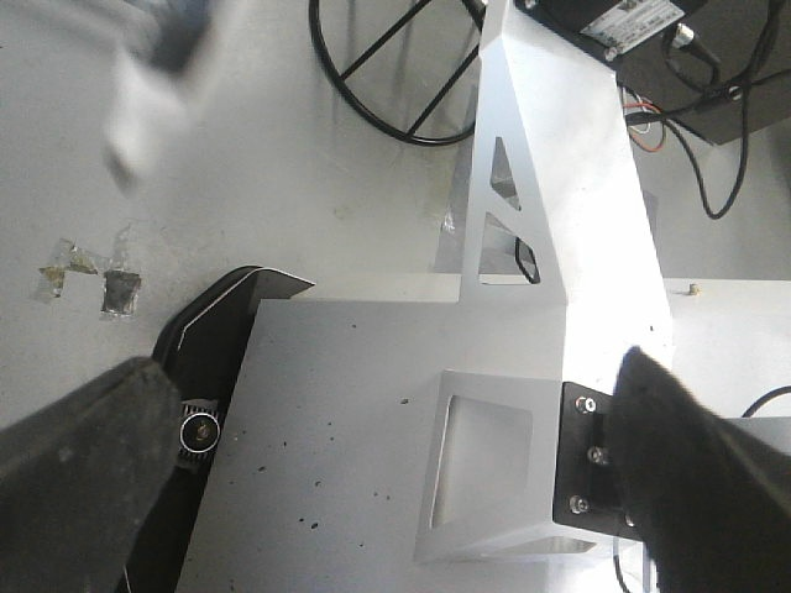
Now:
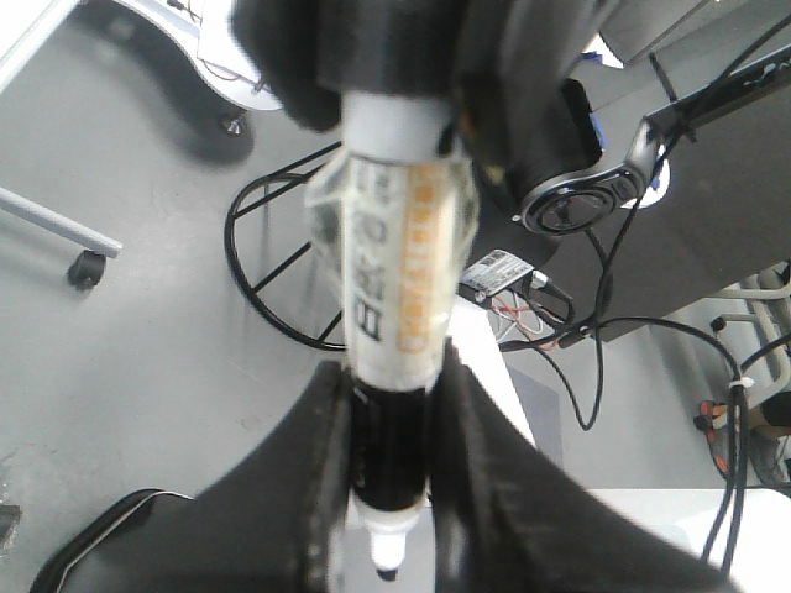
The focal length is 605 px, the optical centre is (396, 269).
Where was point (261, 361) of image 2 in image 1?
[350, 152]
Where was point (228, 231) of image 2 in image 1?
[312, 10]
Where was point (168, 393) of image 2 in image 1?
[263, 180]
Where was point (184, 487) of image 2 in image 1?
[284, 266]
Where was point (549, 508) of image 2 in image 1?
on the gripper
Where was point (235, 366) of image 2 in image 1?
[325, 156]
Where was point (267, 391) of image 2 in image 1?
[357, 182]
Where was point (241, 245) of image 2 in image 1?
[327, 26]
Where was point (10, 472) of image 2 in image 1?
[127, 244]
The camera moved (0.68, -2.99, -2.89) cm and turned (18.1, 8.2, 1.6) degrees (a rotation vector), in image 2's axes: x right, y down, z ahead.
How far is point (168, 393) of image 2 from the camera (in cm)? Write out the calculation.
In image 1: (263, 180)
Lens distortion: small
Without the rotation = (263, 180) rotated by (-18.1, -8.2, -1.6) degrees = (167, 379)
Parallax in y = 379 - 393 = -14 px
Pixels from centre = 379 - 269 = 110 px
Depth = (focal length * move down - pixels from centre * move ahead) / parallax = (605 * (-2.99) - 110 * (-2.89)) / (-14) = (-1808.95 - (-317.9)) / (-14) = -1491.05 / (-14) = 106.5 cm
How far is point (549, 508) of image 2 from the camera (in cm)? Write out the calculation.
In image 1: it moves with the camera, so can't triangulate
Estimated depth ~ 7.1 cm
